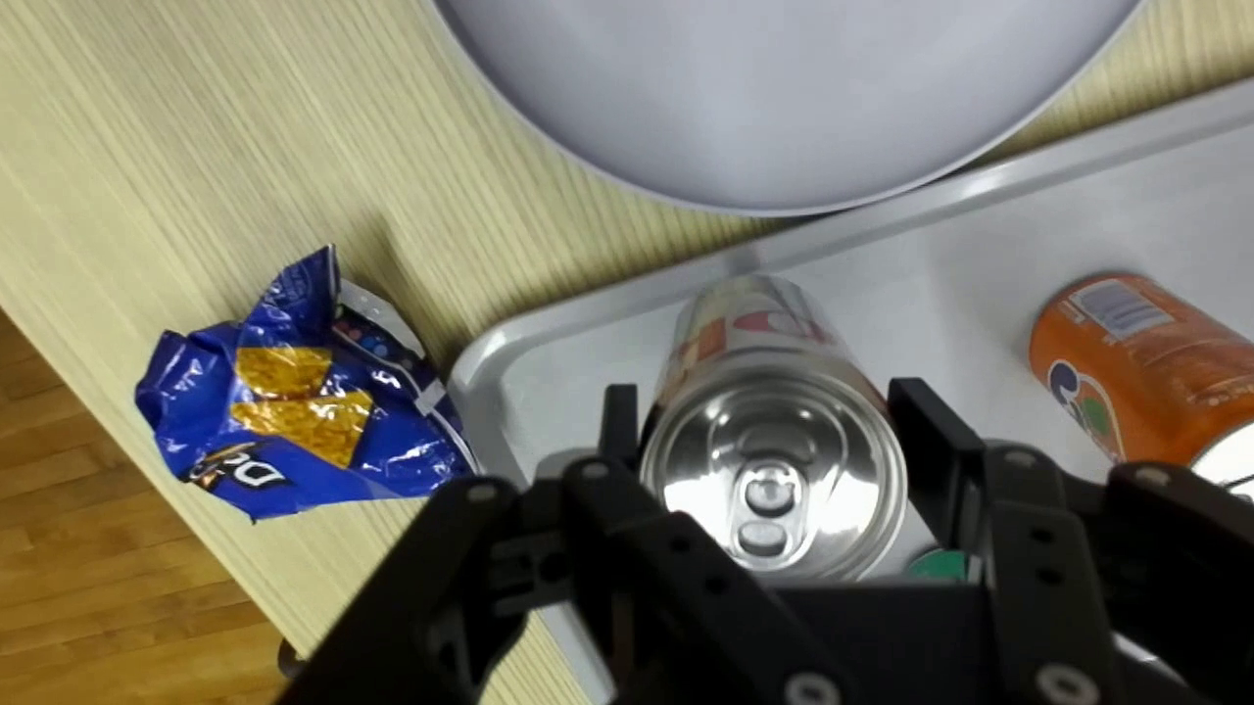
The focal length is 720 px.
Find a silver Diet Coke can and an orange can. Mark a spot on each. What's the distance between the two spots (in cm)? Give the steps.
Silver Diet Coke can: at (773, 490), depth ≈ 14.9 cm
Orange can: at (1146, 362), depth ≈ 23.1 cm
Offset across the image ≈ 13.9 cm
Depth offset = 23.1 - 14.9 = 8.2 cm
Distance = √(offset across the image² + depth offset²) = √(13.9² + 8.2²) = 16.1 cm
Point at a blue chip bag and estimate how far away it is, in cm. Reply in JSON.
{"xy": [304, 402], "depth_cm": 27.4}
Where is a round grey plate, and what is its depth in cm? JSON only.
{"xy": [784, 99], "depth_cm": 26.5}
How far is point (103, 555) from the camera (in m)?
1.414
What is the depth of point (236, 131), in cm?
28.9
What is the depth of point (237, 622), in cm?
145.6
